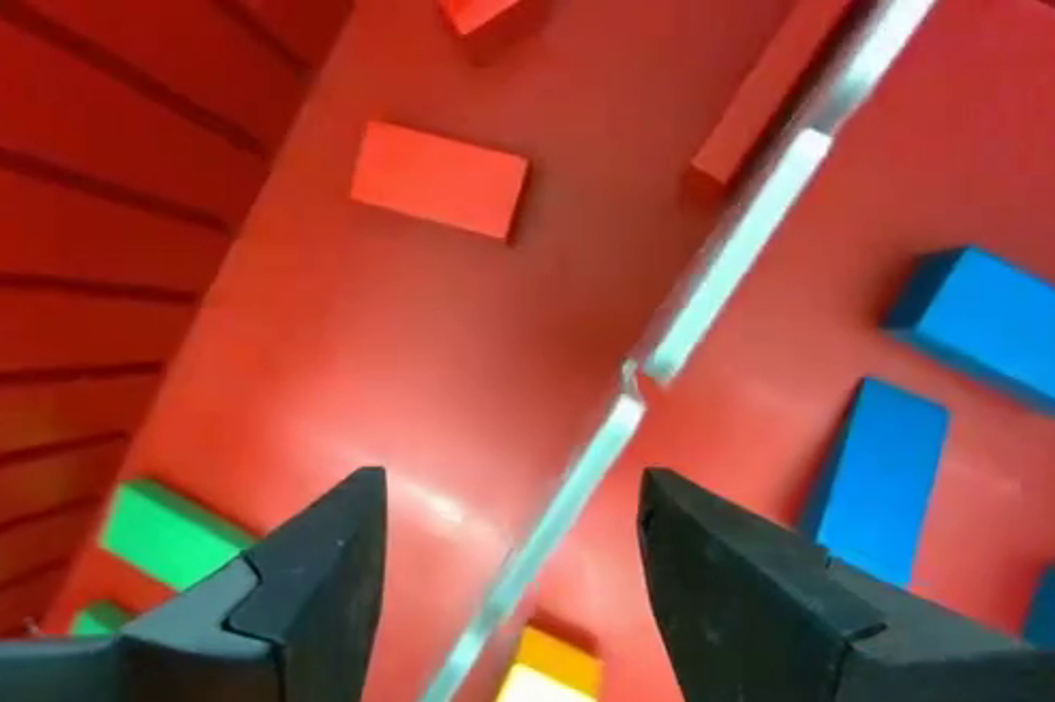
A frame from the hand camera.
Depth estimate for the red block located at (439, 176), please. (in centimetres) about 24.9 cm
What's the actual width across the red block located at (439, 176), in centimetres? about 3.0 cm
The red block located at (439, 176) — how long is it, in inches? about 2.4 in
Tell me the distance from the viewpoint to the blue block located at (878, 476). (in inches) about 8.9 in
